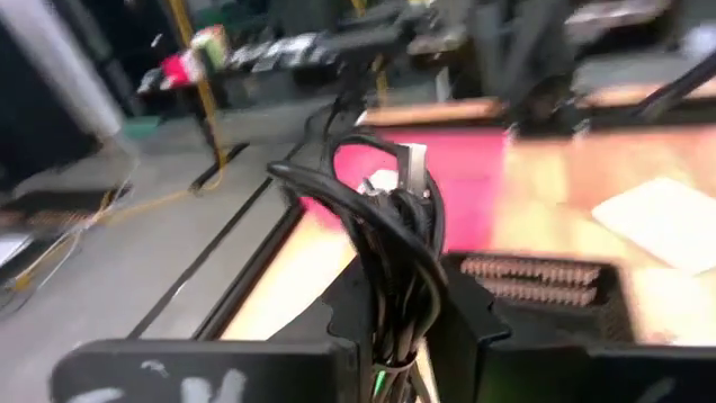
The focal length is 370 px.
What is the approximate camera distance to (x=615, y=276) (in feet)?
1.014

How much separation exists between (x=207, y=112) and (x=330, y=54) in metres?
1.981

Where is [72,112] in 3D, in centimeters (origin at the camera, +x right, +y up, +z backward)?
(-316.9, 99.3, -404.0)

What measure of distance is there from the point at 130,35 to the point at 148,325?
349.7cm

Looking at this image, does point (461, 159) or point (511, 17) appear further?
point (461, 159)

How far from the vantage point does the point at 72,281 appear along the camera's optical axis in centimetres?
217.3

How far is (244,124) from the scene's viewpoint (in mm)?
3912

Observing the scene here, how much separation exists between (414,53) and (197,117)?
2822mm

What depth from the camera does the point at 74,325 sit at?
5.980 feet

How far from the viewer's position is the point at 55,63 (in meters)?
3.842

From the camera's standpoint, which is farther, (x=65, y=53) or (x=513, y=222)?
(x=65, y=53)

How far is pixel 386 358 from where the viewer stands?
0.292 feet

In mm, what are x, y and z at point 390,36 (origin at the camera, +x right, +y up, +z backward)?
(84, 431, -952)

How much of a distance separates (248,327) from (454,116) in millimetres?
572

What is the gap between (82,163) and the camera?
416.2cm

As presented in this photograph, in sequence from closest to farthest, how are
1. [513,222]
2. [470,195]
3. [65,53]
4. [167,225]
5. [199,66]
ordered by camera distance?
[513,222] → [470,195] → [199,66] → [167,225] → [65,53]

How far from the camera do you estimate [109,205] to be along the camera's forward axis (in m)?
3.002

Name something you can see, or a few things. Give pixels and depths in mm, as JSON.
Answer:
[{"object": "pink bin", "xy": [471, 168], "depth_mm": 556}]
